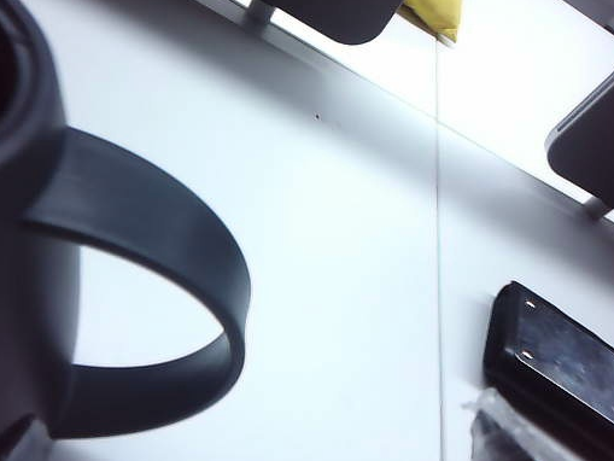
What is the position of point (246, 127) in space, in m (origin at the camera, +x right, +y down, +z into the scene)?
(-0.044, -0.076, 0.400)

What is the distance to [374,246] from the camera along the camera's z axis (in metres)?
0.387

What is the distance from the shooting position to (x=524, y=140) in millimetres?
617

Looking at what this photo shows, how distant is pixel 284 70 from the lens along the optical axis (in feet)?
1.543

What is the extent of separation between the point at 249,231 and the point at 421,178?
194 millimetres

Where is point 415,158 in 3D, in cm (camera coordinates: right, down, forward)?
(9.7, -6.4, 48.5)

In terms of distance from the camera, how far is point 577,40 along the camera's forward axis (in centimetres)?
98.4

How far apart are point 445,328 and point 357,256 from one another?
0.076 metres

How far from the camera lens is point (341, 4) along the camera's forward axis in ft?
1.527

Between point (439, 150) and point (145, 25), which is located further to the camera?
point (439, 150)

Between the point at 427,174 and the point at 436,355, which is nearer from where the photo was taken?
the point at 436,355

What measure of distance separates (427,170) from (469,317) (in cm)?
14.8

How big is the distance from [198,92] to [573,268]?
36.4cm

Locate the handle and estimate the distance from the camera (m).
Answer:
(164, 217), 0.129 m

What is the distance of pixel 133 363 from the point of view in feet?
0.842

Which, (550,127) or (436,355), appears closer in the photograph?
(436,355)

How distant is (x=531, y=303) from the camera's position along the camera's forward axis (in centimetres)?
38.8

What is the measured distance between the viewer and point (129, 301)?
274 millimetres
